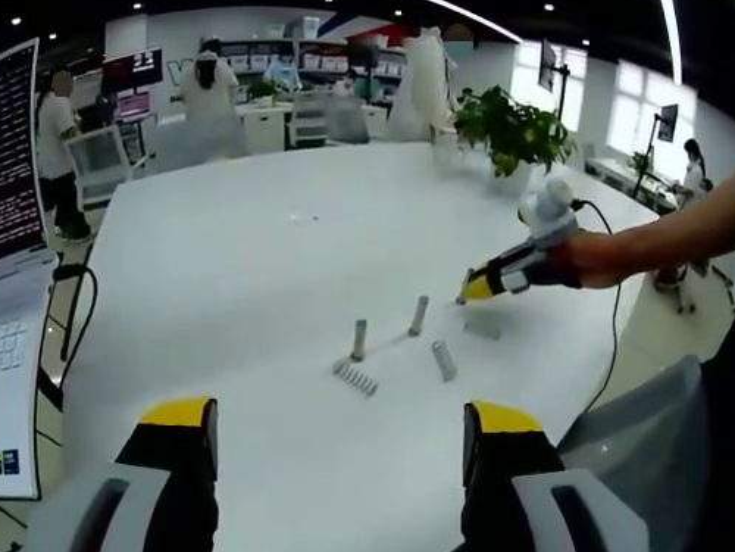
Operator: Of the two, the spot at pixel (596, 333) and the spot at pixel (171, 333), which is closest to the camera?
A. the spot at pixel (596, 333)
B. the spot at pixel (171, 333)
Robot: B
Operator: what is distance of the spot at pixel (400, 49) to the camera
A. 480 centimetres
B. 116 centimetres
C. 236 centimetres
D. 978 centimetres
Robot: A
Operator: Could you check which is nearer to the camera, the spot at pixel (593, 411) or the spot at pixel (332, 11)?
A. the spot at pixel (593, 411)
B. the spot at pixel (332, 11)
Robot: A
Operator: depth check: the spot at pixel (169, 423) vs the spot at pixel (243, 443), which is farther
A. the spot at pixel (243, 443)
B. the spot at pixel (169, 423)
Robot: A
Operator: Straight-line distance, the spot at pixel (593, 411) to the spot at pixel (332, 11)?
A. 2853 centimetres
B. 661 centimetres
C. 1373 centimetres
D. 318 centimetres
Robot: B
